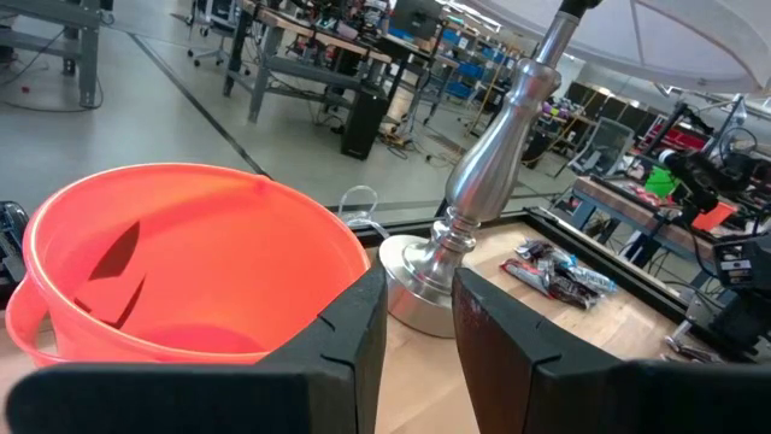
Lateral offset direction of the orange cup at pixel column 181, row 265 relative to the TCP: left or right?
left
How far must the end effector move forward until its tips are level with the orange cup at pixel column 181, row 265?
12.6 centimeters
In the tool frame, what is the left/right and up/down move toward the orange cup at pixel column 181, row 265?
14.3 centimeters left; 5.7 centimeters down
